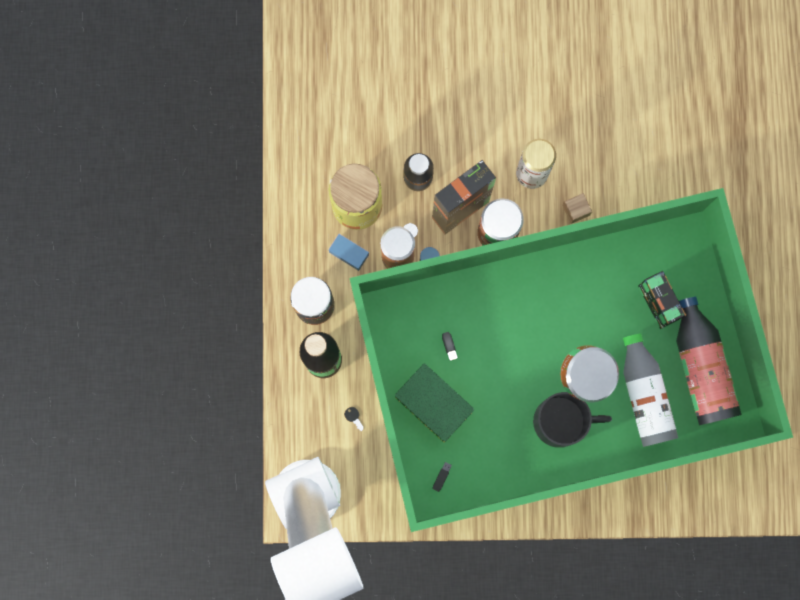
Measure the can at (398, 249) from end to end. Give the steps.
Real size ≈ 6.0 cm
Edges: (398, 226), (398, 265)
Apparent size = 265 - 226 = 39 px
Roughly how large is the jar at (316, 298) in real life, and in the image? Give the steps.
Real size ≈ 6.2 cm
Edges: (293, 307), (331, 294)
Apparent size = sqrt((331 - 293)^2 + (307 - 294)^2) = 40 px
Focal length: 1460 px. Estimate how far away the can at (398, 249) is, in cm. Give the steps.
Distance from the camera = focal length * real size / apparent size = 1460 * 6.0 / 39 = 224.6 cm
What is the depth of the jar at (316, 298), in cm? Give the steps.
Distance from the camera = focal length * real size / apparent size = 1460 * 6.2 / 40 = 226.3 cm
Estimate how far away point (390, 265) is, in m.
2.326
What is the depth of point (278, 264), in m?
2.389
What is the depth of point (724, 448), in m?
2.229
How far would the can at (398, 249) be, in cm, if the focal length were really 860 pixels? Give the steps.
Distance from the camera = focal length * real size / apparent size = 860 * 6.0 / 39 = 132.3 cm
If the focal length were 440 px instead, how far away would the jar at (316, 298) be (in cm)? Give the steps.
Distance from the camera = focal length * real size / apparent size = 440 * 6.2 / 40 = 68.2 cm
